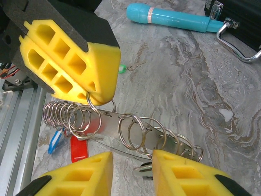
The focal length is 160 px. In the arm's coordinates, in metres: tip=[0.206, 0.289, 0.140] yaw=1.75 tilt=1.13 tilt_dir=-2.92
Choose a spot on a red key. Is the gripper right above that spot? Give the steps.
Red key: at (78, 148)
Where the gripper would land: (141, 193)
Offset right in the picture ≈ -0.087 m
Offset up in the picture ≈ 0.059 m
Picture right, in the arm's axes = (cos(yaw), sin(yaw)) = (cos(1.75), sin(1.75)) = (-0.178, 0.984)
Picture up, in the arm's axes = (-sin(yaw), cos(yaw)) = (-0.984, -0.178)
Move = offset right × picture right + offset up × picture up = -0.087 × (-0.178, 0.984) + 0.059 × (-0.984, -0.178) = (-0.043, -0.096) m
New position = tip + move = (0.206, 0.289) + (-0.043, -0.096) = (0.163, 0.193) m
Distance to move = √((-0.043)² + (-0.096)²) = 0.105 m
Lined up (within 0.02 m)? 0.105 ≥ 0.02, so no
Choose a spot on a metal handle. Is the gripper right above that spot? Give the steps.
Metal handle: at (238, 47)
Where the gripper would land: (141, 193)
Offset right in the picture ≈ 0.214 m
Offset up in the picture ≈ 0.253 m
Picture right, in the arm's axes = (cos(yaw), sin(yaw)) = (cos(1.75), sin(1.75)) = (-0.178, 0.984)
Picture up, in the arm's axes = (-sin(yaw), cos(yaw)) = (-0.984, -0.178)
Move = offset right × picture right + offset up × picture up = 0.214 × (-0.178, 0.984) + 0.253 × (-0.984, -0.178) = (-0.287, 0.166) m
New position = tip + move = (0.206, 0.289) + (-0.287, 0.166) = (-0.081, 0.455) m
Distance to move = √((-0.287)² + 0.166²) = 0.332 m
Lined up (within 0.02 m)? 0.332 ≥ 0.02, so no
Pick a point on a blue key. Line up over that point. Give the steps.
Blue key: at (54, 141)
Where the gripper would land: (141, 193)
Offset right in the picture ≈ -0.122 m
Offset up in the picture ≈ 0.067 m
Picture right, in the arm's axes = (cos(yaw), sin(yaw)) = (cos(1.75), sin(1.75)) = (-0.178, 0.984)
Picture up, in the arm's axes = (-sin(yaw), cos(yaw)) = (-0.984, -0.178)
Move = offset right × picture right + offset up × picture up = -0.122 × (-0.178, 0.984) + 0.067 × (-0.984, -0.178) = (-0.044, -0.132) m
New position = tip + move = (0.206, 0.289) + (-0.044, -0.132) = (0.162, 0.157) m
Distance to move = √((-0.044)² + (-0.132)²) = 0.139 m
Already lined up (within 0.02 m)? 0.139 ≥ 0.02, so no
